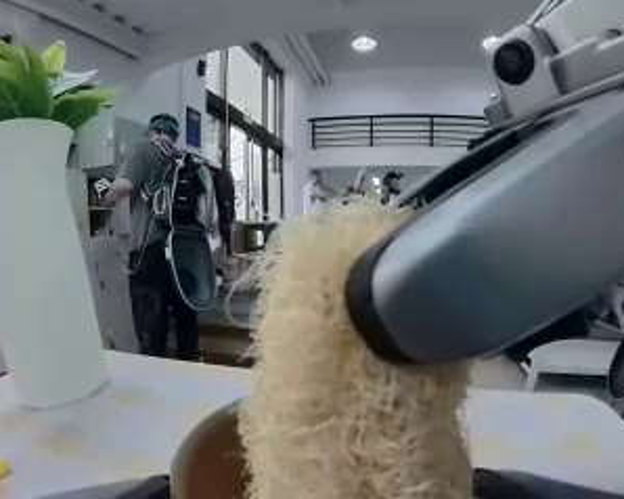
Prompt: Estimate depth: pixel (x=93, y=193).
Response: 2.127m

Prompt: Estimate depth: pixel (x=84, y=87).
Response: 0.260m

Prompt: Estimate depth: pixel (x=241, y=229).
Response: 4.370m

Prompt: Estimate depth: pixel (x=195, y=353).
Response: 2.258m

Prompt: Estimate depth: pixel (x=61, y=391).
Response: 0.208m

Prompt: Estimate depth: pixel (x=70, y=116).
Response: 0.261m

